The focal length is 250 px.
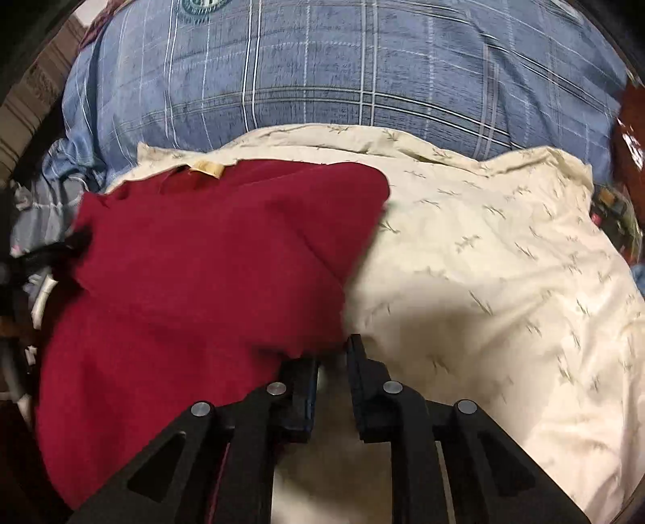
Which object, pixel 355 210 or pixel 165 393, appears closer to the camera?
pixel 165 393

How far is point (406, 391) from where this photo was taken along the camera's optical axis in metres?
0.073

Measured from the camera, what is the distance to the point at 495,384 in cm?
10.2

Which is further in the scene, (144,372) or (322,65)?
(322,65)

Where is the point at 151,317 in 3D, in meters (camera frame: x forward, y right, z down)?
(0.113, -0.099, 0.023)

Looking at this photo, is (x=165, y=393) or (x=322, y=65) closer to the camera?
(x=165, y=393)

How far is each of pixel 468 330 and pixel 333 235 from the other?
3.89 inches

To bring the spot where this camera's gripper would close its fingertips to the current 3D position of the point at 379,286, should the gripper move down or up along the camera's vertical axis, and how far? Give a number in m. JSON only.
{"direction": "up", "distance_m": 0.030}

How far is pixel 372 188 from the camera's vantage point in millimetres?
169

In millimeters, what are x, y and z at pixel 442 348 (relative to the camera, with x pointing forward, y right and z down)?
(127, 66, 41)

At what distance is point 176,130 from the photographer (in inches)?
11.45

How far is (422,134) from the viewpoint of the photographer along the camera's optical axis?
258 mm

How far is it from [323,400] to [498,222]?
203 millimetres

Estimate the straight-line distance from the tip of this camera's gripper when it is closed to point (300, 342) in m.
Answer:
0.031

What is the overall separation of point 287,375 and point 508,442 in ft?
0.263

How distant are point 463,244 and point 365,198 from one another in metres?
0.088

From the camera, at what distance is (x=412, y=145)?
0.874 ft

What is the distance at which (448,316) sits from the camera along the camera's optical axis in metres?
0.137

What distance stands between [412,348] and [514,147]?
300mm

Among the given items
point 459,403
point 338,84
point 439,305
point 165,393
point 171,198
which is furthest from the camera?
point 338,84

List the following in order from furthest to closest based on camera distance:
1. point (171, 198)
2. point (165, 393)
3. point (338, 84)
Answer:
point (338, 84)
point (171, 198)
point (165, 393)

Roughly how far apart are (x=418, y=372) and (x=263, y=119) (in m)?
0.334

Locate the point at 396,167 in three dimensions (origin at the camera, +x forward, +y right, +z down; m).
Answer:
(0.259, 0.079, -0.125)

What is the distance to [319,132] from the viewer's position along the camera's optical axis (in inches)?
10.88

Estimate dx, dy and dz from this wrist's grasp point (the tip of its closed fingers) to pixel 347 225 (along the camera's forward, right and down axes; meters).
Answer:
(0.019, 0.011, -0.068)

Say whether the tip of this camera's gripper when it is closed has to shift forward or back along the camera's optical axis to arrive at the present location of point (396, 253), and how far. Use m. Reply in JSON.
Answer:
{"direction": "forward", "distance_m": 0.044}

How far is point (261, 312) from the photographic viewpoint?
104 mm
